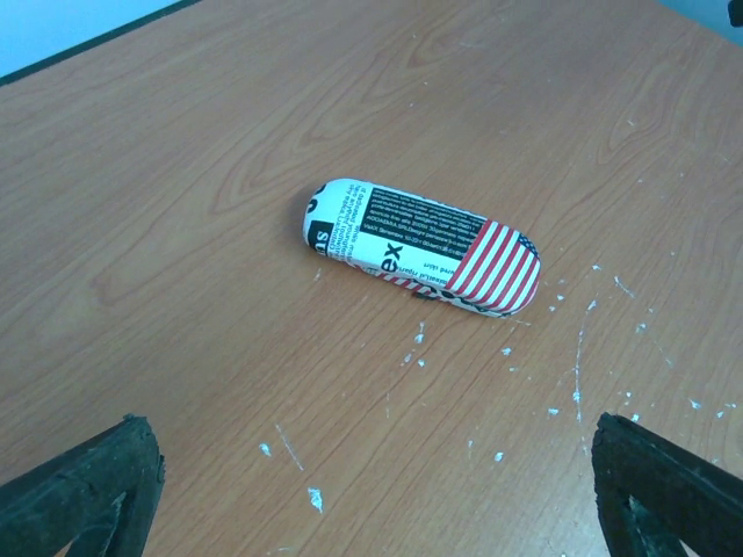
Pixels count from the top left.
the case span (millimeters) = 160
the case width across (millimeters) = 60
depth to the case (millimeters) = 287
